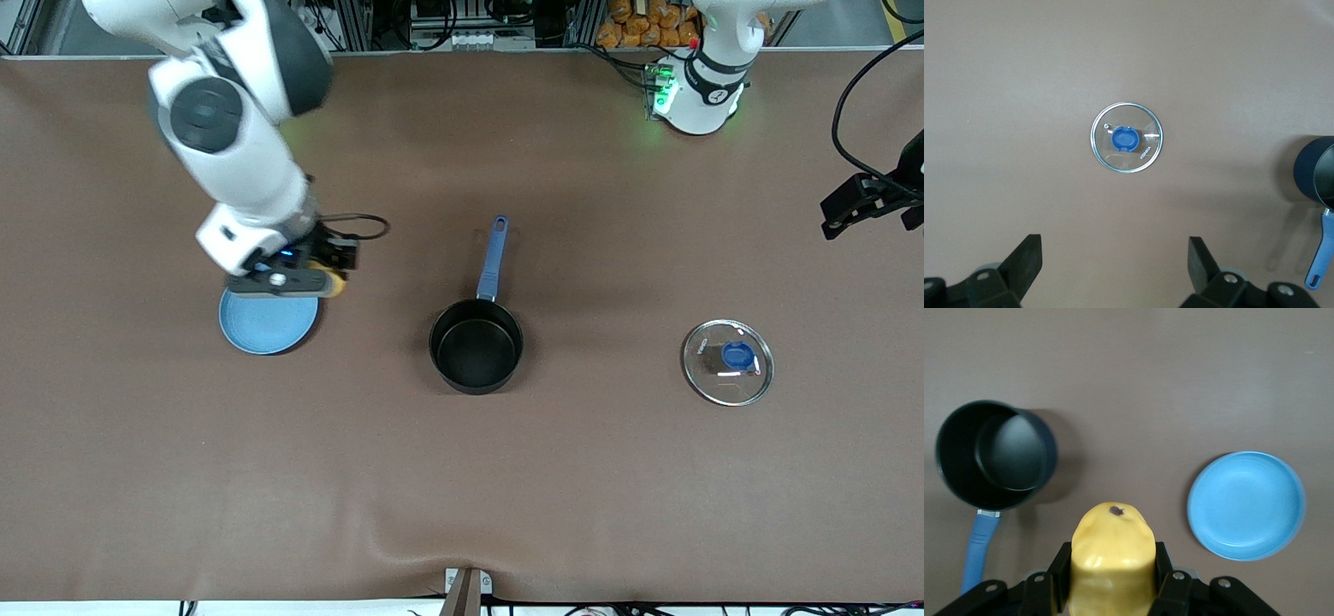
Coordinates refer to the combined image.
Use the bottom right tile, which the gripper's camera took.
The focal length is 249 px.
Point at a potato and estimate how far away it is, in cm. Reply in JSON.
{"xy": [1112, 562], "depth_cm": 11.0}
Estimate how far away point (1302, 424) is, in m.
0.428
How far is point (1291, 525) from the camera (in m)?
0.428
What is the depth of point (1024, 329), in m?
0.429
